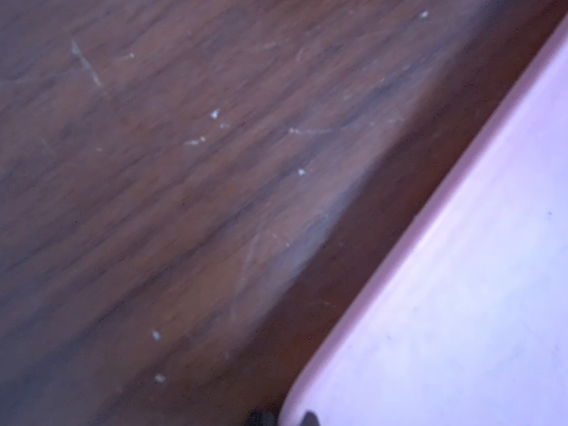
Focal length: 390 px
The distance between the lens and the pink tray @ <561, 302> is 0.106 m.
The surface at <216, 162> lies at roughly 0.082 m from the camera.
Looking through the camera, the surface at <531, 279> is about 0.102 m away.
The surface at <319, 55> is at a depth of 0.082 m.
